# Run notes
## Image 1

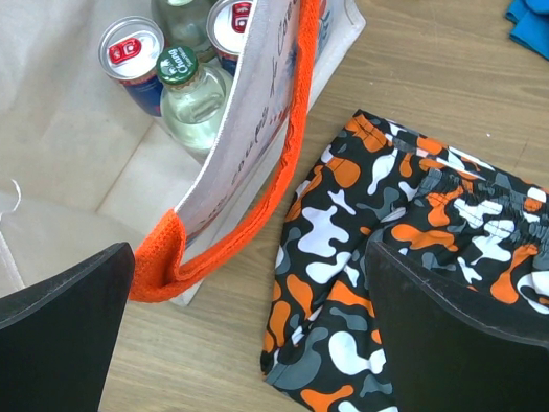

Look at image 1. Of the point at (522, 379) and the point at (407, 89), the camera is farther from the point at (407, 89).
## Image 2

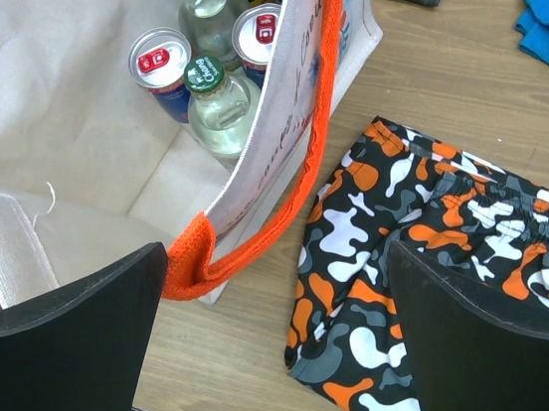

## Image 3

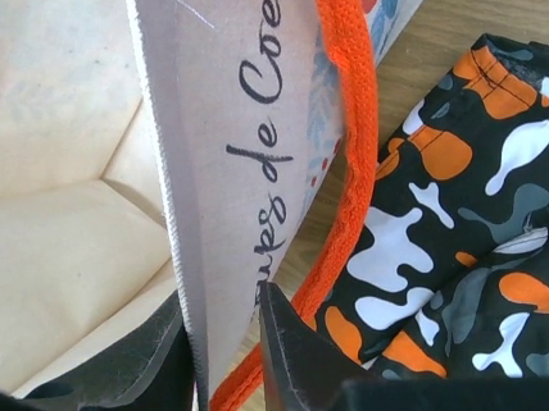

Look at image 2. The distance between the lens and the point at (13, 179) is 26.6 cm.
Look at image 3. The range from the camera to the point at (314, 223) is 31.8 cm.
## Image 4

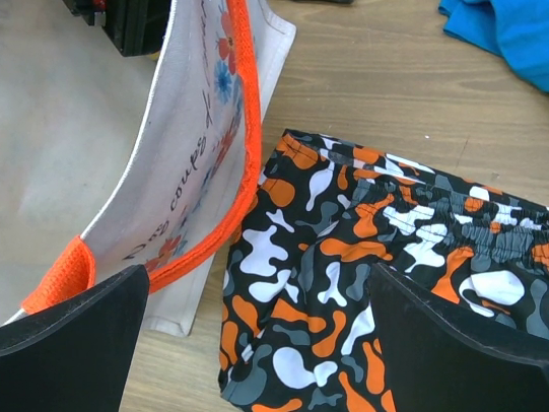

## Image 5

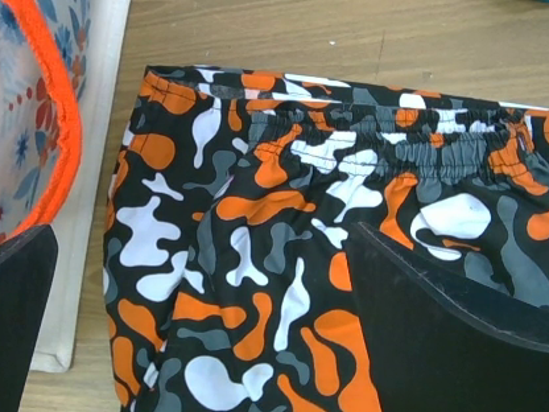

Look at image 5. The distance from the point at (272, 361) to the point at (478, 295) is 25.2 cm.
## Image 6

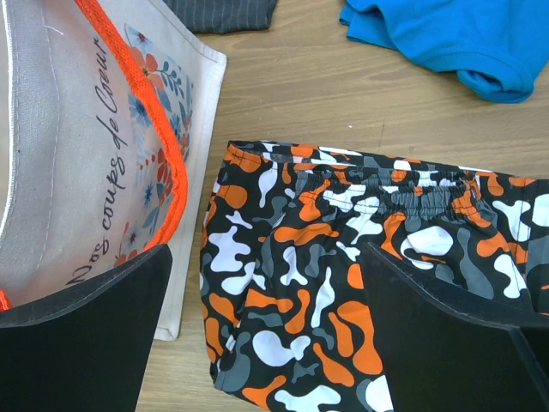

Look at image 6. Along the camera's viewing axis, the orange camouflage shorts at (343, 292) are 30.6 cm out.
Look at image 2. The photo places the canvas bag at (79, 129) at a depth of 31.2 cm.
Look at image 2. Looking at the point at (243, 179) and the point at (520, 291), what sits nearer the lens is the point at (243, 179).
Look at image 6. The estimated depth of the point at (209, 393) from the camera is 35.2 cm.
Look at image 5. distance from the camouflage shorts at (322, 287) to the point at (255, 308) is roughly 4.6 cm
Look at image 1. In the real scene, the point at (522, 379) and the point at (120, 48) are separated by 31.2 cm, point to point.
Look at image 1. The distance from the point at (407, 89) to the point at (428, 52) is 4.5 cm.
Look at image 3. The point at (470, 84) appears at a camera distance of 24.2 cm.
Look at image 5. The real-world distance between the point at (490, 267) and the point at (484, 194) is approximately 4.2 cm.
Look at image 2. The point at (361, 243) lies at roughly 36.1 cm from the camera.
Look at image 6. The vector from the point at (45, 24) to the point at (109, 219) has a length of 11.3 cm.
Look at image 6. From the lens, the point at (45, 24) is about 16.9 cm away.
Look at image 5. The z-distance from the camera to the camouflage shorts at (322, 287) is 31.4 cm.
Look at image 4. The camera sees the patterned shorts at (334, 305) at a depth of 33.6 cm.
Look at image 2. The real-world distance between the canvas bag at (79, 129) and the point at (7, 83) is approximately 7.3 cm.
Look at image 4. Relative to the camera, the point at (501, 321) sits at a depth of 30.8 cm.
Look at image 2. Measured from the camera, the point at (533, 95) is 38.0 cm away.
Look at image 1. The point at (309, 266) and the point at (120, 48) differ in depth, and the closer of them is the point at (120, 48).
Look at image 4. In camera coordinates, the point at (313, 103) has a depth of 40.6 cm.
